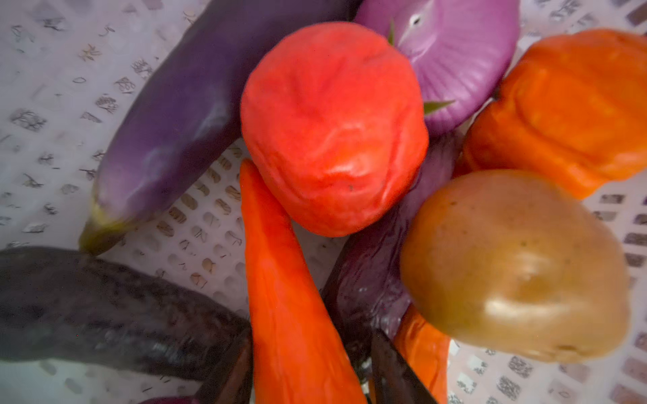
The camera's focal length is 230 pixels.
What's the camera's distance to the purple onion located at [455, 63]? Roughly 8.7 cm.
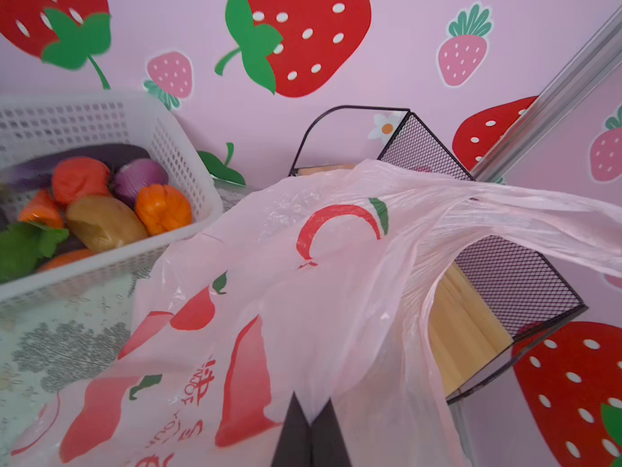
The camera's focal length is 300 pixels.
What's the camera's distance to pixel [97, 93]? Roughly 42.6 cm.
